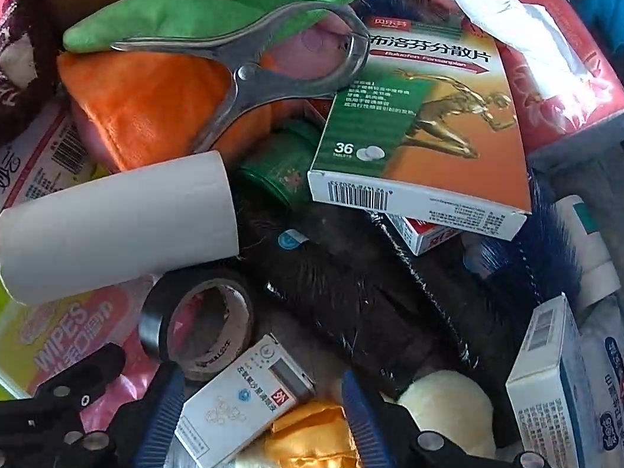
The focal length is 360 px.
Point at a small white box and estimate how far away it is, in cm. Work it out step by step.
Position in the image: (243, 404)
Edges: (216, 375), (263, 432)
Apparent size = √((263 - 216)² + (432 - 375)²) = 74 px
Real size ≈ 3.1 cm
Depth = focal length · real size / apparent size = 360 · 3.1 / 74 = 15.1 cm
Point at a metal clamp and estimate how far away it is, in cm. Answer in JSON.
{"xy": [261, 73], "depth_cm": 14.0}
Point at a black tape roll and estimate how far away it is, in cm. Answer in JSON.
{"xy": [201, 322], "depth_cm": 16.5}
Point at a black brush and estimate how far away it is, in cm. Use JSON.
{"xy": [379, 292], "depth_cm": 15.2}
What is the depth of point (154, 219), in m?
0.13
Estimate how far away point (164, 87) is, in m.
0.14
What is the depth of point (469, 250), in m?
0.15
